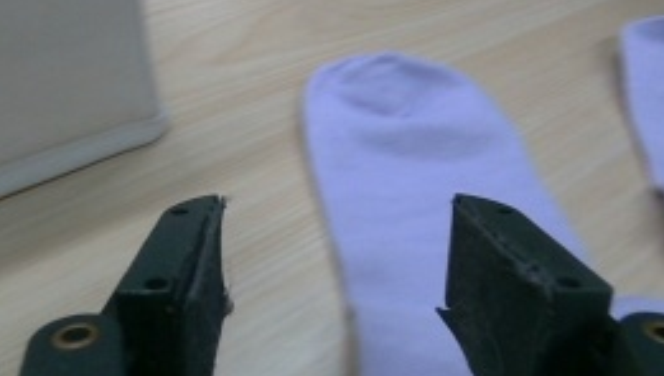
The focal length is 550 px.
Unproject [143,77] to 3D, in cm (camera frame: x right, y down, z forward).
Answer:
(-6.3, -3.7, 17.9)

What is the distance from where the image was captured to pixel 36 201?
16.8 centimetres

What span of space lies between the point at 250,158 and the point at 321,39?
0.092m

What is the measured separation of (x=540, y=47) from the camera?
0.944 feet

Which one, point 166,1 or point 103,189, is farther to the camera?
point 166,1

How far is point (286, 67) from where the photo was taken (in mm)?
242

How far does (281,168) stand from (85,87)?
70mm

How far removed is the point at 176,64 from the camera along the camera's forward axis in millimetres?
232

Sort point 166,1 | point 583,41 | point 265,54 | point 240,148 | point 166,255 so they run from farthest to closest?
point 583,41
point 166,1
point 265,54
point 240,148
point 166,255

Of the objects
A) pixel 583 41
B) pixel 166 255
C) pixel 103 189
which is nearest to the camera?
pixel 166 255

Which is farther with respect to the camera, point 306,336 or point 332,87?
point 332,87

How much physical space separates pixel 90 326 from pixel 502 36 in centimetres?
27.0

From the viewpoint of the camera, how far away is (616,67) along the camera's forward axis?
0.284 meters

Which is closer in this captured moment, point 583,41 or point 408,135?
point 408,135

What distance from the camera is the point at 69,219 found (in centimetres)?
16.6

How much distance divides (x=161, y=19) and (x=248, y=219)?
13.1cm

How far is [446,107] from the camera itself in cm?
23.8

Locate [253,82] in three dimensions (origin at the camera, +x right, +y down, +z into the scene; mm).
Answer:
(-34, -44, 231)

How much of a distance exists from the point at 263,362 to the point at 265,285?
24 mm

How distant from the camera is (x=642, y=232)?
0.202 m

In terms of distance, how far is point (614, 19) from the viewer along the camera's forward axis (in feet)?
1.064

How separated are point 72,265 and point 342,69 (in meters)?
0.141

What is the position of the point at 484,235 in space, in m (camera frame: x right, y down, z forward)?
(0.024, 0.007, 0.088)
